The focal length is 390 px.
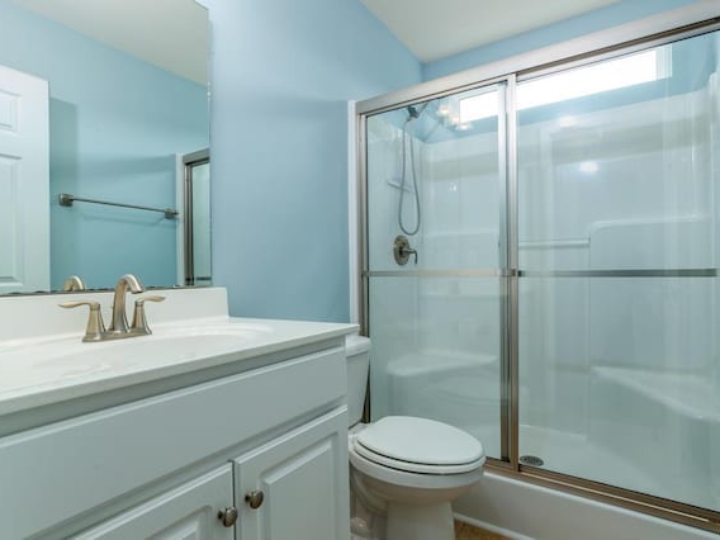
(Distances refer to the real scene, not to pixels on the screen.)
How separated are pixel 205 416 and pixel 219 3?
1.35 m

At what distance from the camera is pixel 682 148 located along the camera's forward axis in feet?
4.96

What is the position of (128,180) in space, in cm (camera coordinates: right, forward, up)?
(-66, 113, 25)

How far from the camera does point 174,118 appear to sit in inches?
48.3

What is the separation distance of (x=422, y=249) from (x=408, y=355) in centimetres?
55

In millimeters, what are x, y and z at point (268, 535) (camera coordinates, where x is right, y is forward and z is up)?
(-181, 780, -525)

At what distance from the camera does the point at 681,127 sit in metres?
1.53

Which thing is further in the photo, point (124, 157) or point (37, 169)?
point (124, 157)

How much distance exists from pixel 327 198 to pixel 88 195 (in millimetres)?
977

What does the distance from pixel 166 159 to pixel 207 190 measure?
147 millimetres

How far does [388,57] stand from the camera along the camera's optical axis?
2.30 meters

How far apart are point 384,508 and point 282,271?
3.08 feet

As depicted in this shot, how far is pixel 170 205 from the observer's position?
4.02ft

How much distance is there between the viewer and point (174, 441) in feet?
2.05

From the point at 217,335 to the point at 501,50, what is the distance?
7.85 ft

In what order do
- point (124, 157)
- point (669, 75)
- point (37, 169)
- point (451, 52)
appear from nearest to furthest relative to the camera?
1. point (37, 169)
2. point (124, 157)
3. point (669, 75)
4. point (451, 52)

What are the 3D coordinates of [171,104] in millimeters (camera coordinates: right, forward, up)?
(-581, 1224, 511)

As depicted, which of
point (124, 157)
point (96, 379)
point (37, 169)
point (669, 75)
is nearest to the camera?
point (96, 379)

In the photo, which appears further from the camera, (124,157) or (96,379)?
(124,157)

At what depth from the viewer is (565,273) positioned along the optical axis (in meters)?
1.69

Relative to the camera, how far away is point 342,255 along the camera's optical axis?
1924 mm

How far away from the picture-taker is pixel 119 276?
1.08 metres

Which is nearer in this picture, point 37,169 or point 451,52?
point 37,169
